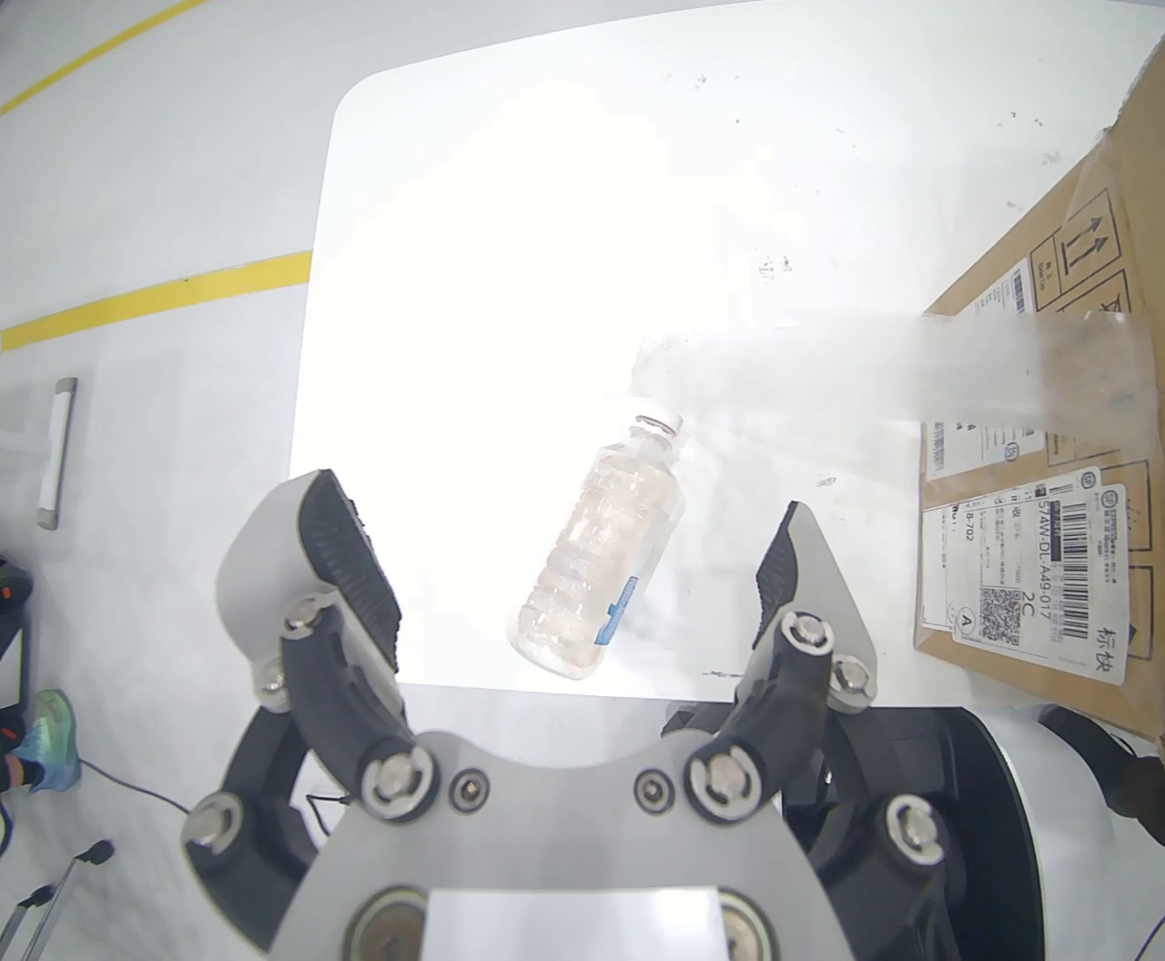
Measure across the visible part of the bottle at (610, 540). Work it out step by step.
Physical size ≈ 17.8 cm
Endpoints: (547, 669), (674, 413)
Size in pixels = √((674 − 547)² + (669 − 413)²) = 286 px
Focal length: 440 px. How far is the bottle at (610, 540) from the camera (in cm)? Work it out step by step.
Depth = focal length × physical size ÷ size in pixels = 440 × 17.8 ÷ 286 = 27.4 cm
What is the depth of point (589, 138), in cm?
37.0
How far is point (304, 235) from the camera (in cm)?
116.8
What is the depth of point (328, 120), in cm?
121.7
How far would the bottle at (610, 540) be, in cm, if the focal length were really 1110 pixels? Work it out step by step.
Depth = focal length × physical size ÷ size in pixels = 1110 × 17.8 ÷ 286 = 69.1 cm
